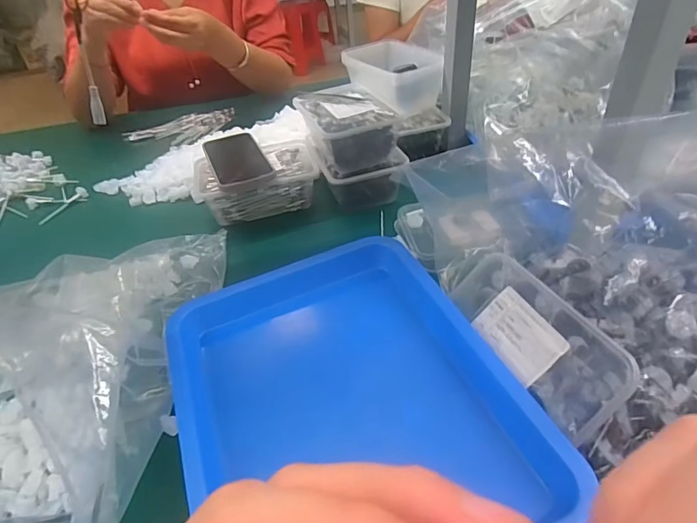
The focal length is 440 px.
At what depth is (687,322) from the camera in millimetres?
359

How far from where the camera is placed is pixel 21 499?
342mm

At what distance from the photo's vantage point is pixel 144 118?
3.278 ft

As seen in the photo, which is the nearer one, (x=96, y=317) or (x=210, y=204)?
(x=96, y=317)

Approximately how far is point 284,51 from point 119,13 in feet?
1.217

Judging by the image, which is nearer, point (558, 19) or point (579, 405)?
point (579, 405)

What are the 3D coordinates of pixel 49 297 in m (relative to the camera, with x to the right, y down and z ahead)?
(-0.329, 0.040, 0.488)

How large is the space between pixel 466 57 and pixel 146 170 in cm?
54.4

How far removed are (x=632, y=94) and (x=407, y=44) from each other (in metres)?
0.485

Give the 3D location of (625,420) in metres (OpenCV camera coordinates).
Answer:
(0.198, 0.113, 0.317)

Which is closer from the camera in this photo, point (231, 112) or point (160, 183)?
point (160, 183)

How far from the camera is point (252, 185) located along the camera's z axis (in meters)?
0.598

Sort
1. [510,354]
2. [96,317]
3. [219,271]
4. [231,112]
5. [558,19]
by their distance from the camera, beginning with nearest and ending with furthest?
[510,354], [96,317], [219,271], [558,19], [231,112]

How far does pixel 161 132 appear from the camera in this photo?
893 millimetres

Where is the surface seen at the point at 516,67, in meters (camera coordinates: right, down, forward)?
(0.249, -0.287, 0.658)

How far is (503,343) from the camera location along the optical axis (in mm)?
391

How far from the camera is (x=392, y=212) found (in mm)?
619

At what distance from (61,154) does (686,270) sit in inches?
38.99

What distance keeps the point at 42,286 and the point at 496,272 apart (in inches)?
19.76

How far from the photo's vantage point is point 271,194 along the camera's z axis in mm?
615

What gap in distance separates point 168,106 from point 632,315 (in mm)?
994

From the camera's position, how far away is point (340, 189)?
637mm

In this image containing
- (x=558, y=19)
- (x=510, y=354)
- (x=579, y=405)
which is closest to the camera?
(x=579, y=405)
